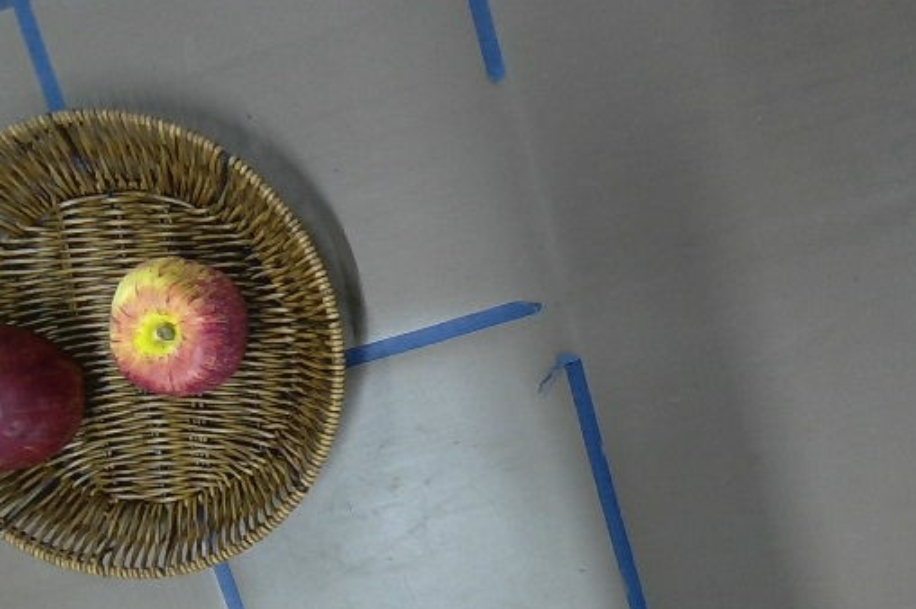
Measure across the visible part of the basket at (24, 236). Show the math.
Physical size ≈ 24.8 cm
Opposite edges: (11, 129), (225, 558)
Size in the image = √((225 - 11)² + (558 - 129)²) = 479 px
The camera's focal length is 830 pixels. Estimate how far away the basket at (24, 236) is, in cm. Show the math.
Depth = focal length × physical size / size in the image = 830 × 24.8 / 479 = 43.0 cm
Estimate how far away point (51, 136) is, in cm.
42.6
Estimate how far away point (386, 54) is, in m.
0.441
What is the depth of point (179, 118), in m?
0.454
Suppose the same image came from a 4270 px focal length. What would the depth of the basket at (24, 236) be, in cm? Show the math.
Depth = focal length × physical size / size in the image = 4270 × 24.8 / 479 = 221.1 cm
